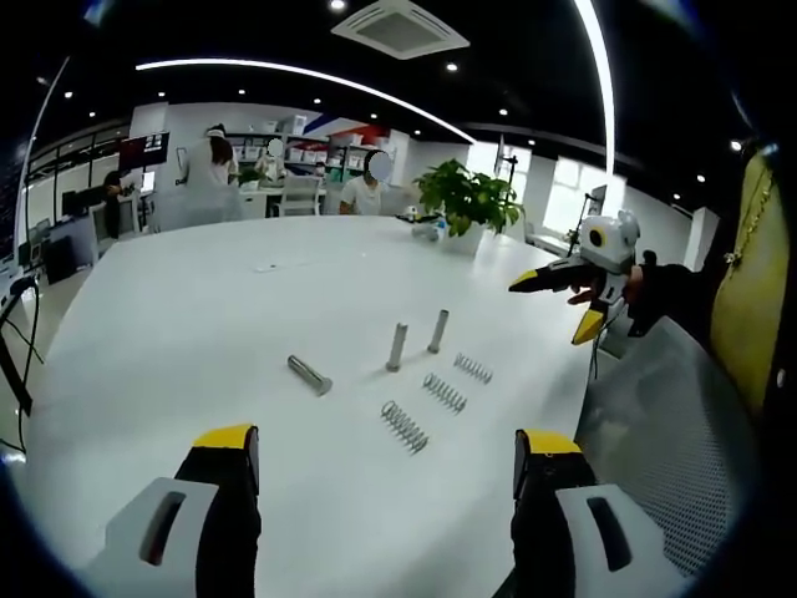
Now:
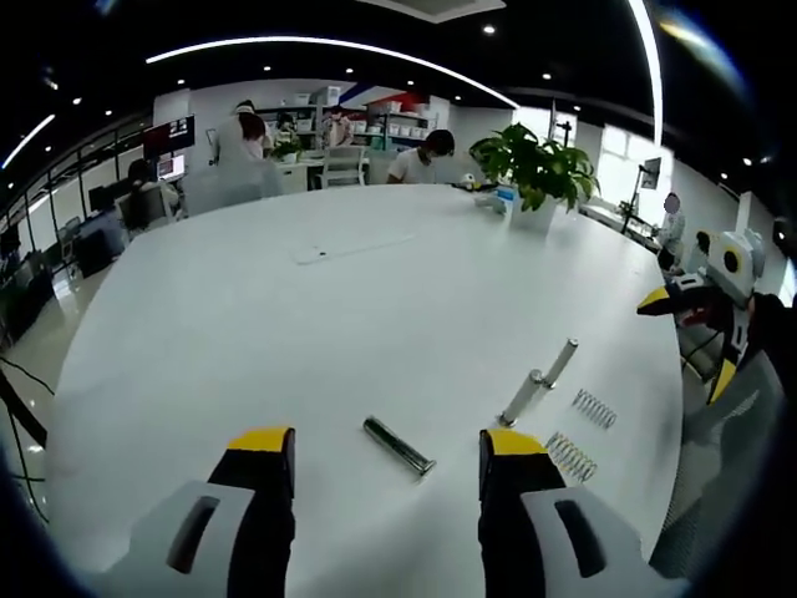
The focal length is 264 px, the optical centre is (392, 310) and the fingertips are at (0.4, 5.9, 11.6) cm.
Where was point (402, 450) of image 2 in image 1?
[312, 374]
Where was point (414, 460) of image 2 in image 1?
[318, 379]
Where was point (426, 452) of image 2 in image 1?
[329, 379]
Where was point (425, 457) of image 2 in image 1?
[325, 377]
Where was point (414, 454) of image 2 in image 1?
[319, 375]
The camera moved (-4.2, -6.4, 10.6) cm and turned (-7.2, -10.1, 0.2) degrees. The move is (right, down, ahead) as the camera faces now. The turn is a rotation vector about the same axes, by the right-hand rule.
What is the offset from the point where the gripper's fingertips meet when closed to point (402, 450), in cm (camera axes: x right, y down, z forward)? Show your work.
Same point in image 1: (312, 374)
Lens distortion: too large to triangulate
Depth ~ 16.0 cm
Right of the camera ~ 0.7 cm
Down from the camera ~ 9.4 cm
Offset = (right, down, depth) - fingertips = (0.7, 9.4, 16.0) - (0.4, 5.9, 11.6) = (0.3, 3.5, 4.4) cm
Between the fingers? no
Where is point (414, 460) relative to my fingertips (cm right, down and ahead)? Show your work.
Same point in image 1: (318, 379)
Lens distortion: too large to triangulate
Depth ~ 15.4 cm
Right of the camera ~ 1.4 cm
Down from the camera ~ 9.9 cm
Offset = (right, down, depth) - fingertips = (1.4, 9.9, 15.4) - (0.4, 5.9, 11.6) = (1.0, 4.0, 3.8) cm
Between the fingers? no
